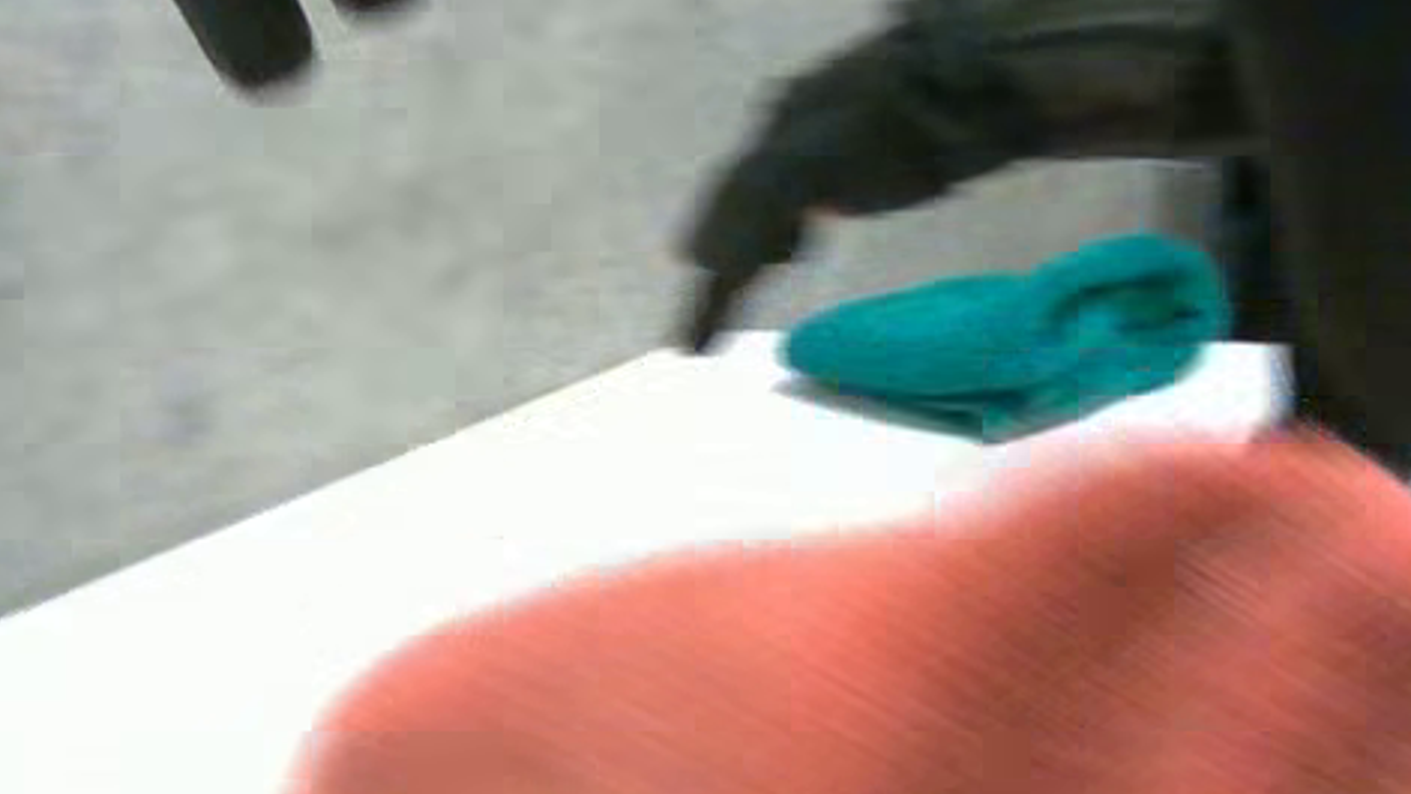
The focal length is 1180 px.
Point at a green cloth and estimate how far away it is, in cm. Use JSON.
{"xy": [1008, 331], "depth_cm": 60.0}
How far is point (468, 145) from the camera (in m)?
0.83
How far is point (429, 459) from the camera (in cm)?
77.3
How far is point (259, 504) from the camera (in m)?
0.73
